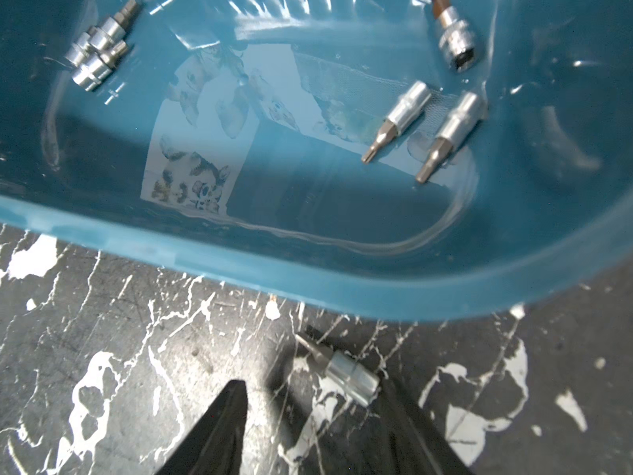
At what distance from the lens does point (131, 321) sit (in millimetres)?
125

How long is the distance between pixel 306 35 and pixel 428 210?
9.6 cm

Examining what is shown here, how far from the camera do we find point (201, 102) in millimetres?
133

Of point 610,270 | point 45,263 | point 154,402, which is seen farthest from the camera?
point 45,263

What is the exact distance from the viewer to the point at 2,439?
13.0 centimetres

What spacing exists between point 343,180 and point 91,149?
0.137m

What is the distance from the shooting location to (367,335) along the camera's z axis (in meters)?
0.103

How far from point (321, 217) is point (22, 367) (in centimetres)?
17.1

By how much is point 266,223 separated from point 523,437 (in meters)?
0.116

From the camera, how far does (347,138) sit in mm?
115

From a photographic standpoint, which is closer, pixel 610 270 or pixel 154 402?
pixel 610 270

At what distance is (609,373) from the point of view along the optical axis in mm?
87

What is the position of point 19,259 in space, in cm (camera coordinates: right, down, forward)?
(-16.6, 1.1, 14.6)

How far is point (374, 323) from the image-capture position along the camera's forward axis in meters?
0.103

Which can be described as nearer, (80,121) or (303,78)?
(303,78)

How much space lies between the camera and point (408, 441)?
69 mm

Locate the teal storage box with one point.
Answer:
(315,263)

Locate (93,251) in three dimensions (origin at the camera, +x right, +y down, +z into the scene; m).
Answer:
(-0.116, 0.007, 0.136)
